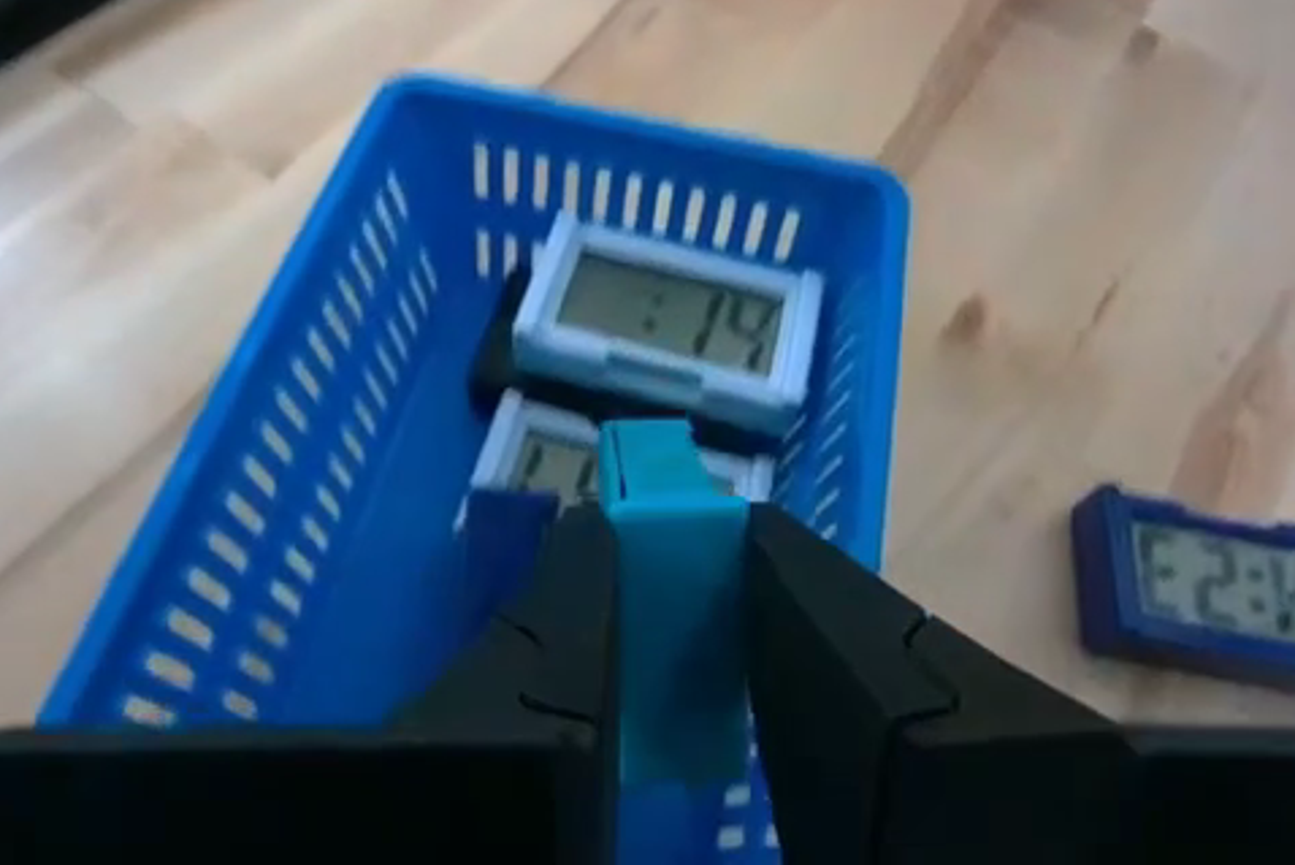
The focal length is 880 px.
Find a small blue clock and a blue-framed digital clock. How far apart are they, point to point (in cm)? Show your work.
Small blue clock: at (1244, 603), depth ≈ 18.4 cm
Blue-framed digital clock: at (656, 321), depth ≈ 19.1 cm
Gap across the image ≈ 13.8 cm
Depth gap = 19.1 - 18.4 = 0.7 cm
Distance = √(gap across the image² + depth gap²) = √(13.8² + 0.7²) = 13.8 cm
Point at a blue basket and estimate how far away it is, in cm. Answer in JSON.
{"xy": [277, 611], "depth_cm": 16.9}
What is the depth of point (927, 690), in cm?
6.2
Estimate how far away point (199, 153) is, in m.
0.253
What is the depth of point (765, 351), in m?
0.188
